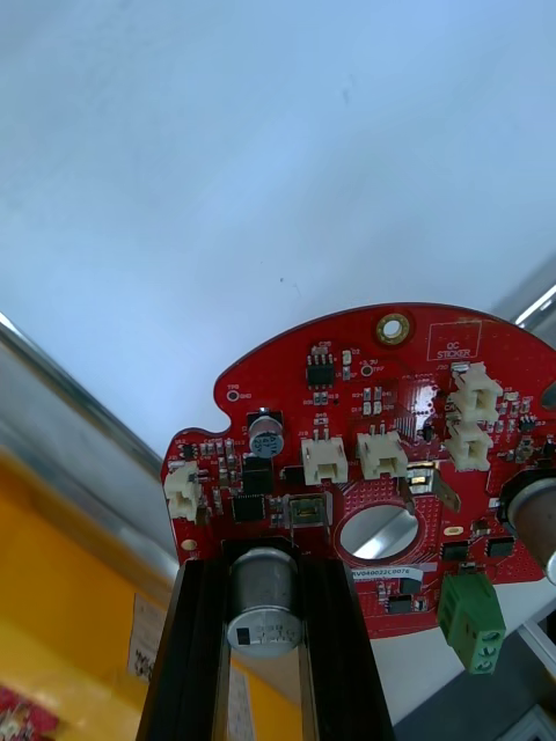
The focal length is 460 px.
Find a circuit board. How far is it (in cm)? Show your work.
Position in the image: (304, 435)
Endpoints: (170, 447), (506, 481)
Size in the image = sqrt((506 - 170)**2 + (481 - 447)**2) = 338 px
Actual size ~ 8.0 cm
Depth = focal length * actual size / size in the image = 460 * 8.0 / 338 = 10.9 cm
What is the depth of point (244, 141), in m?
0.156
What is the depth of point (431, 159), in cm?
16.9
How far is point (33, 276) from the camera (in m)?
0.156
